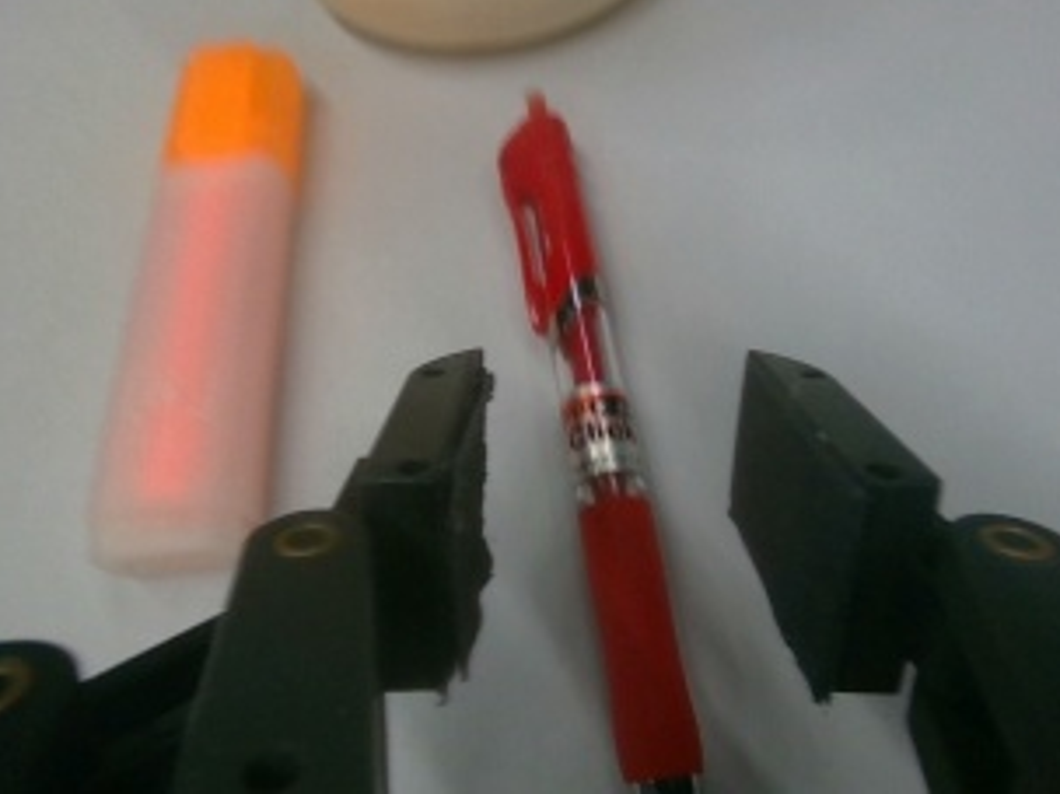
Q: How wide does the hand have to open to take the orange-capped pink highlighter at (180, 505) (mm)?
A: ~27 mm
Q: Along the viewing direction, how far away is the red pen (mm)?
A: ~102 mm
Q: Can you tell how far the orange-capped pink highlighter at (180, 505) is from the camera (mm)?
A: ~118 mm
